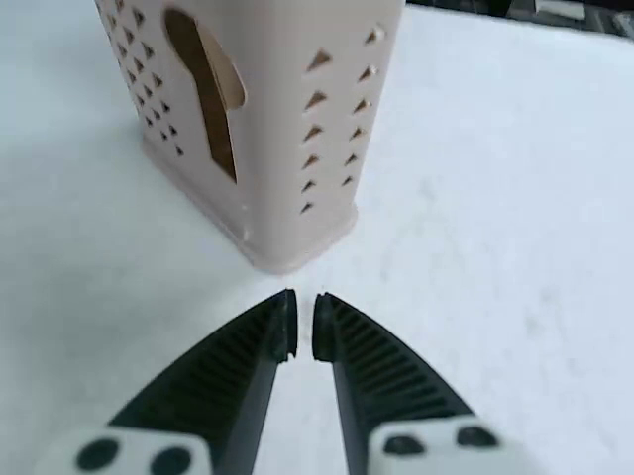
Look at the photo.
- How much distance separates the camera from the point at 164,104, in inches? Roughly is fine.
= 9
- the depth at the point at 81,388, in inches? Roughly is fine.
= 8
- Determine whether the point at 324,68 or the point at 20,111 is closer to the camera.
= point at 324,68
